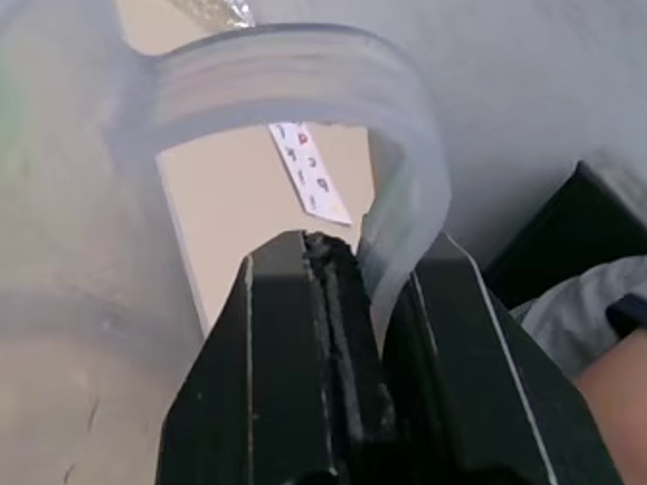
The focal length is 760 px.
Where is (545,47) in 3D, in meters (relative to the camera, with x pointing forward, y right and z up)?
(0.803, 0.229, 0.202)

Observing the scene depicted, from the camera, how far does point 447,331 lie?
0.067 meters

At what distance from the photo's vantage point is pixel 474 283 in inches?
2.83

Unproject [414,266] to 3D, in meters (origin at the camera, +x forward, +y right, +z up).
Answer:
(0.073, 0.009, -0.002)

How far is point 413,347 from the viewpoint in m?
0.066

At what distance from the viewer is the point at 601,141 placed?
0.868 m

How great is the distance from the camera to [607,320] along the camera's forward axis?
29.03 inches

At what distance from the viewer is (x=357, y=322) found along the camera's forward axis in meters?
0.070

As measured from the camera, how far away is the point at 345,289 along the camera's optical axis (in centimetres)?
7.3

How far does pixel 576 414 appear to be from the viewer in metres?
0.063

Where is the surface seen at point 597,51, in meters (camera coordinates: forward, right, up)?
(0.810, 0.285, 0.200)

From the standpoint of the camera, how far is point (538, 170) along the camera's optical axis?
0.884 m
